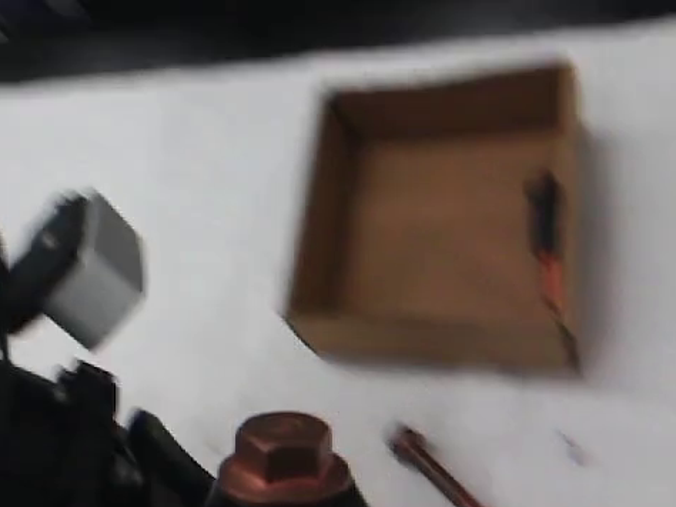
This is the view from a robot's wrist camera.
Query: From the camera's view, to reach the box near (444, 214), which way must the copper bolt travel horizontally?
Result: right
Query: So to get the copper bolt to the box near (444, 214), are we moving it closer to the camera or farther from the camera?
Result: farther
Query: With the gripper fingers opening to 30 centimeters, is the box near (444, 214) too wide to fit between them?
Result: No.
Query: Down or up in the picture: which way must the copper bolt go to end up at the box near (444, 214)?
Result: up
